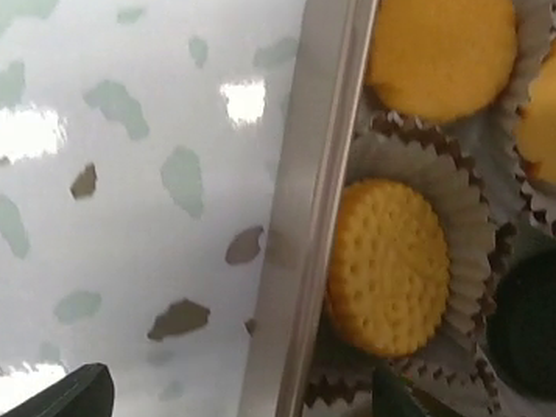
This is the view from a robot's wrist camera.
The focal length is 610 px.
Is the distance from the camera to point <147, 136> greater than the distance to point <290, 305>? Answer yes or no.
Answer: Yes.
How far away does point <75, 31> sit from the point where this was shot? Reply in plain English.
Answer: From the viewpoint of this photo, point <75, 31> is 16.4 cm away.
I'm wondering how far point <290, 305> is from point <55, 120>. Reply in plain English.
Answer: The segment joining point <55, 120> and point <290, 305> has a length of 8.3 cm.
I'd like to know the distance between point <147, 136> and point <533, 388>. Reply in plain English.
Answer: The Euclidean distance from point <147, 136> to point <533, 388> measures 13.7 cm.
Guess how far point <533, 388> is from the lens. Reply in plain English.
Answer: The depth at point <533, 388> is 18.1 cm.
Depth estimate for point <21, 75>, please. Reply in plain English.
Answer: Point <21, 75> is at a depth of 16.3 cm.
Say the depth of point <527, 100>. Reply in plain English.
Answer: The camera is separated from point <527, 100> by 16.2 cm.
